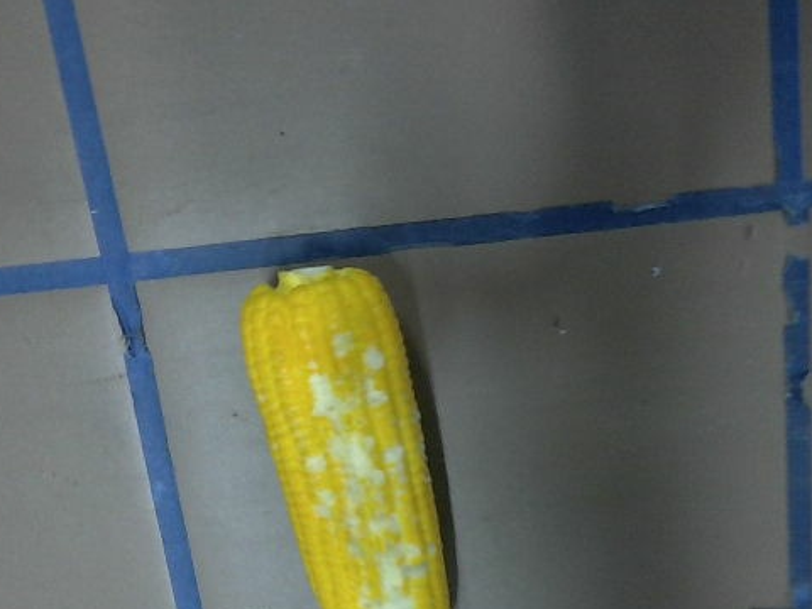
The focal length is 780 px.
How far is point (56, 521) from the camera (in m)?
0.30
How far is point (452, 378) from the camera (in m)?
0.29
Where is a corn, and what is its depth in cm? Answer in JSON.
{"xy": [327, 366], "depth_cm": 23.6}
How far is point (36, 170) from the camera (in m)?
0.27
